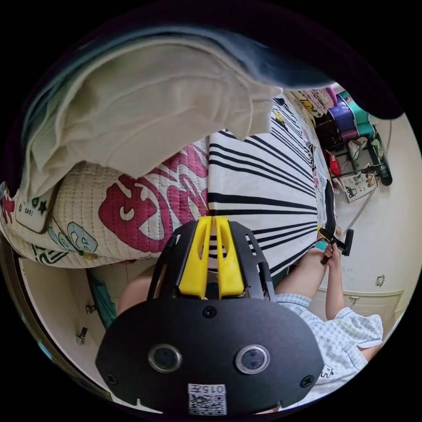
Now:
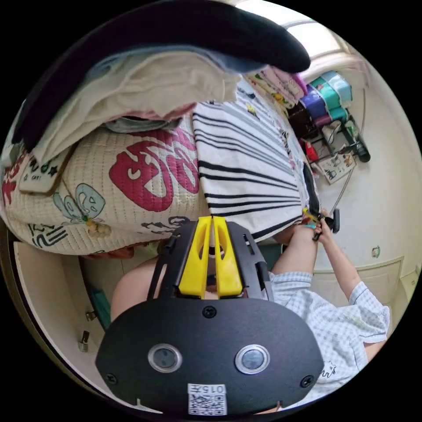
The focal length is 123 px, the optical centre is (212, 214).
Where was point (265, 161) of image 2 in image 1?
[288, 182]
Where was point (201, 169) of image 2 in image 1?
[211, 204]
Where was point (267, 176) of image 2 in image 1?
[287, 203]
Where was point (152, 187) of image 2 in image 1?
[148, 229]
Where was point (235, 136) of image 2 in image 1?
[259, 154]
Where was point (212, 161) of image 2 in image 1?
[226, 190]
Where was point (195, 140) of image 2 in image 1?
[208, 161]
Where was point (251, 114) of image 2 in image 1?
[279, 123]
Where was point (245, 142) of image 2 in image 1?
[270, 162]
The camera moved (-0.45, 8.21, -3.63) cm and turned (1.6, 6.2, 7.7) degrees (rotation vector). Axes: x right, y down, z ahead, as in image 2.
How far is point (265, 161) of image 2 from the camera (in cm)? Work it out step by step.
Match in image 1: (288, 182)
Lens distortion: too large to triangulate
Depth by eye ≈ 41.7 cm
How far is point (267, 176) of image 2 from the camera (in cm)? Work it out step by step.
Match in image 1: (287, 203)
Lens distortion: too large to triangulate
Depth by eye ≈ 39.8 cm
